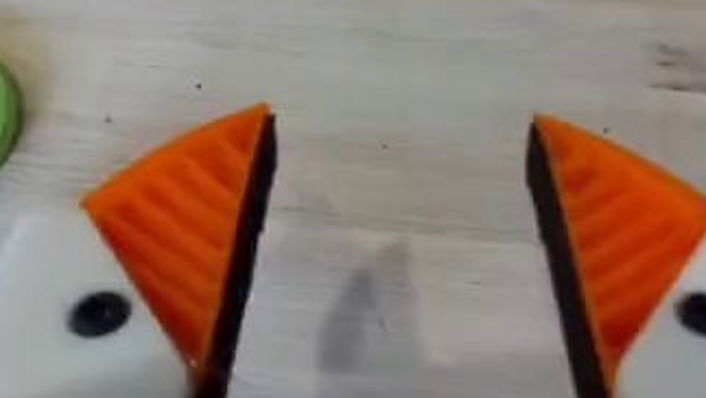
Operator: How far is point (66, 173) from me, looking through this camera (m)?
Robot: 0.420m
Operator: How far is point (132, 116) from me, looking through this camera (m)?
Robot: 0.426m
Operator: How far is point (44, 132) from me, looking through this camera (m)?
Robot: 0.425m
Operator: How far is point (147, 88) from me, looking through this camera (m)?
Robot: 0.429m
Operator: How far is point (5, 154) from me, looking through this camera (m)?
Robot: 0.422m
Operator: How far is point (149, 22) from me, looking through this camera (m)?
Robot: 0.438m
